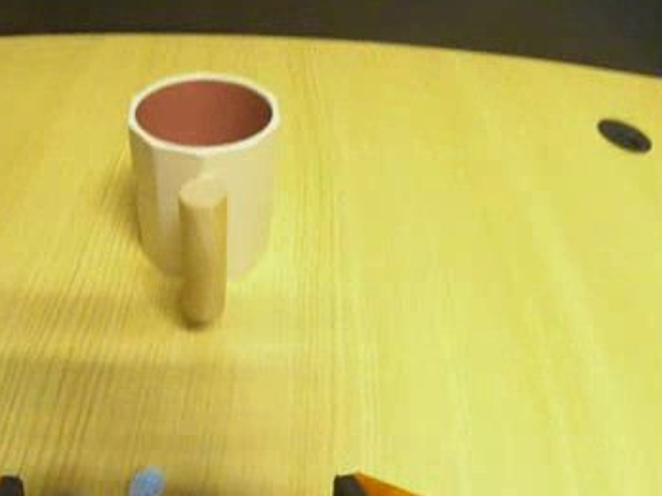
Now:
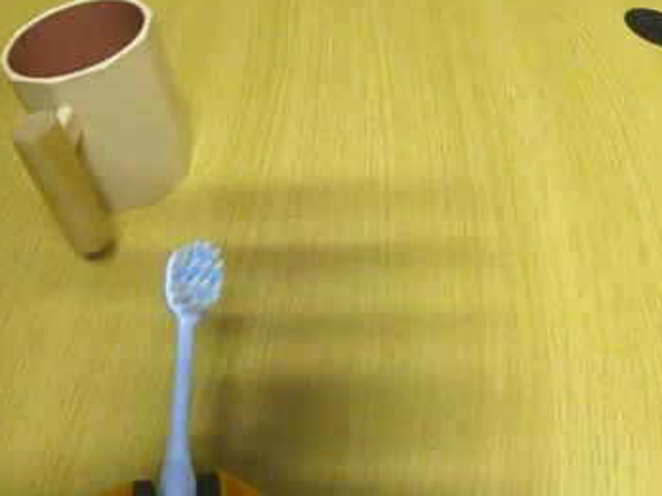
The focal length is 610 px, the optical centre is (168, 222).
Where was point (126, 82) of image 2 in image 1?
[259, 160]
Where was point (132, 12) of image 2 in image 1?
[251, 94]
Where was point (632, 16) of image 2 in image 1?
[603, 125]
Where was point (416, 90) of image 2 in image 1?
[447, 186]
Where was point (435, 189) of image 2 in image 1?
[481, 271]
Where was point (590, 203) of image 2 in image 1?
[596, 281]
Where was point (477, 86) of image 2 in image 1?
[495, 185]
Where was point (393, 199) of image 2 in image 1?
[450, 278]
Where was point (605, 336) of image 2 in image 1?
[625, 382]
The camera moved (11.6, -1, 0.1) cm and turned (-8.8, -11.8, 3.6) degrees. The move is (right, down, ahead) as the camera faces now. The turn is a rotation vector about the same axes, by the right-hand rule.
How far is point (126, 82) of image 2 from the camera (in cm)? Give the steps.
Match in image 1: (259, 160)
Lens distortion: too large to triangulate
Estimated depth ≈ 26.9 cm
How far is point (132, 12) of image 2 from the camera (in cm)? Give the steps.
Match in image 1: (251, 94)
Lens distortion: too large to triangulate
Estimated depth ≈ 28.7 cm
